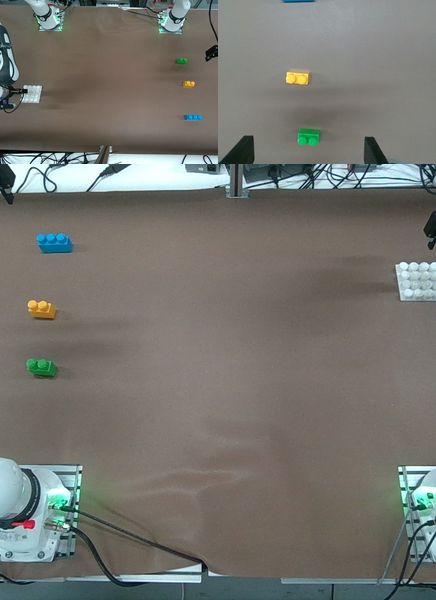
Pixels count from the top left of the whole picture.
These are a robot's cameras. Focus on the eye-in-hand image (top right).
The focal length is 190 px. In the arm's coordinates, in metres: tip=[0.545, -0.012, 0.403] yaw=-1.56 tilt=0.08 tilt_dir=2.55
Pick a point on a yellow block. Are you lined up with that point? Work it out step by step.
Yellow block: at (297, 78)
Going straight down, the gripper lands at: (324, 70)
Offset right in the image ~ -0.074 m
Offset up in the image ~ -0.015 m
Image right, in the arm's axes = (cos(yaw), sin(yaw)) = (cos(-1.56), sin(-1.56)) = (0.011, -1.000)
Image up, in the arm's axes = (-sin(yaw), cos(yaw)) = (1.000, 0.011)
Move = offset right * image right + offset up * image up = -0.074 * (0.011, -1.000) + (-0.015) * (1.000, 0.011) = (-0.016, 0.074) m
New position = tip + move = (0.545, -0.012) + (-0.016, 0.074) = (0.529, 0.062) m
Length of the move = sqrt((-0.016)**2 + 0.074**2) = 0.076 m
Lined up (within 0.02 m)? 0.076 >= 0.02, so no
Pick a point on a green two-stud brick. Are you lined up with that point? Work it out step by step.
Green two-stud brick: at (309, 137)
Going straight down, the gripper lands at: (324, 70)
Offset right in the image ~ -0.048 m
Offset up in the image ~ -0.196 m
Image right, in the arm's axes = (cos(yaw), sin(yaw)) = (cos(-1.56), sin(-1.56)) = (0.011, -1.000)
Image up, in the arm's axes = (-sin(yaw), cos(yaw)) = (1.000, 0.011)
Move = offset right * image right + offset up * image up = -0.048 * (0.011, -1.000) + (-0.196) * (1.000, 0.011) = (-0.197, 0.046) m
New position = tip + move = (0.545, -0.012) + (-0.197, 0.046) = (0.348, 0.034) m
Length of the move = sqrt((-0.197)**2 + 0.046**2) = 0.202 m
Lined up (within 0.02 m)? 0.202 >= 0.02, so no
